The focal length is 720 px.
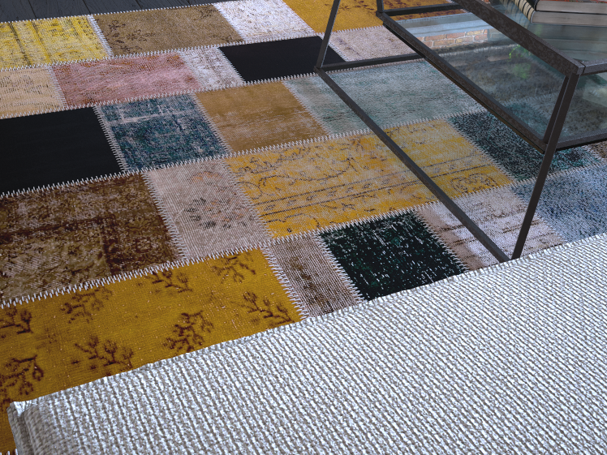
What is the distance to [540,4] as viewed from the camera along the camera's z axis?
1225 millimetres

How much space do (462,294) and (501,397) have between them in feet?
0.53

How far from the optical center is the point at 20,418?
2.04ft

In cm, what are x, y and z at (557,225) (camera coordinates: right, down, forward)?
(52, -1, 146)

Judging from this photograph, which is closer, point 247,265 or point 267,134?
point 247,265

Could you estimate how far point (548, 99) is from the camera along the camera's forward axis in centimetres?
149

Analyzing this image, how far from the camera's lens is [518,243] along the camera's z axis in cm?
128

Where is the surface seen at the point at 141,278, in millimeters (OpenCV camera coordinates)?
(-278, 88, 1245)

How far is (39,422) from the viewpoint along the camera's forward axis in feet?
2.01

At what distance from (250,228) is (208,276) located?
0.51 feet

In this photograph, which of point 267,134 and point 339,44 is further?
point 339,44

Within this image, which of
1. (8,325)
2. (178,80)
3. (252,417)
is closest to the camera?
(252,417)

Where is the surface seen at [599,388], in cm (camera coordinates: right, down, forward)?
(26, 14, 63)

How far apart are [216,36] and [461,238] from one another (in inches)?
39.9

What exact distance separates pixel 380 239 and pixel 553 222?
377mm

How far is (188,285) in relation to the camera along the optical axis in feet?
4.07

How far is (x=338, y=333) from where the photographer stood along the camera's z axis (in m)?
0.71

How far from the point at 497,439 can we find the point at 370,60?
1490 mm

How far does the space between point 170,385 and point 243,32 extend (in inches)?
62.7

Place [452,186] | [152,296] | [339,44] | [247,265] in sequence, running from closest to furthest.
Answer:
1. [152,296]
2. [247,265]
3. [452,186]
4. [339,44]

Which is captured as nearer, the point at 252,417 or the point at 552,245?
the point at 252,417

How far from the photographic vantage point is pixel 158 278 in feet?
4.10

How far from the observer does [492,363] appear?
0.66 metres
